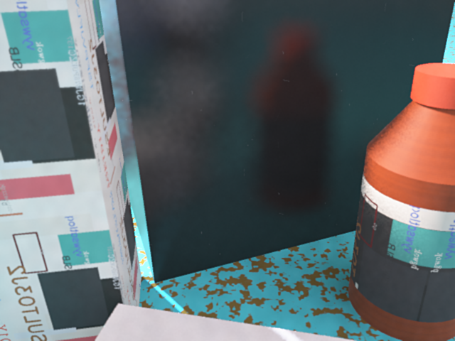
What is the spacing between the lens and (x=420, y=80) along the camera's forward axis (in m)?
0.177

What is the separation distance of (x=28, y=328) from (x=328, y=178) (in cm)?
19.0

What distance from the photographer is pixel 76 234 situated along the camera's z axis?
16.5 cm

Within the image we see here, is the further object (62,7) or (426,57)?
(426,57)

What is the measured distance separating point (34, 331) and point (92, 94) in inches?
4.37

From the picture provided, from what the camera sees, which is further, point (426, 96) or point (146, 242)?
point (146, 242)

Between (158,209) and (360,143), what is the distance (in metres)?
0.136

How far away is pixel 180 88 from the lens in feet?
0.688

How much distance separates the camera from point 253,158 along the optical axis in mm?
242

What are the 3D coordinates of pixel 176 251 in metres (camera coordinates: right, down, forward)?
(-0.031, 0.050, 0.251)

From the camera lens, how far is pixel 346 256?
273mm

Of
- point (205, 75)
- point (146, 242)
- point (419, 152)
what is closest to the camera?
point (419, 152)

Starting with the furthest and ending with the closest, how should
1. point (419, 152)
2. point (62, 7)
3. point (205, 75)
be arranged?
point (205, 75) → point (419, 152) → point (62, 7)

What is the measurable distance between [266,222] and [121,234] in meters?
0.103

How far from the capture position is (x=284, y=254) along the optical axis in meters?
0.276

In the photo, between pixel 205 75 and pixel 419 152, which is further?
pixel 205 75

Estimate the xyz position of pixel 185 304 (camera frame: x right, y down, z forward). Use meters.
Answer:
(-0.024, 0.078, 0.238)

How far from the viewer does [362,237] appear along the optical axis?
8.32 inches

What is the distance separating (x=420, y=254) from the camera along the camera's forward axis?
7.33 inches

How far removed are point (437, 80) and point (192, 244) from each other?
16.0 cm

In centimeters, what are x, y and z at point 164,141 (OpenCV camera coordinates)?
(-3.4, -1.6, 21.8)

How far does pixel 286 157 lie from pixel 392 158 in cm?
7.8

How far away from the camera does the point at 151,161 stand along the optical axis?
221 millimetres
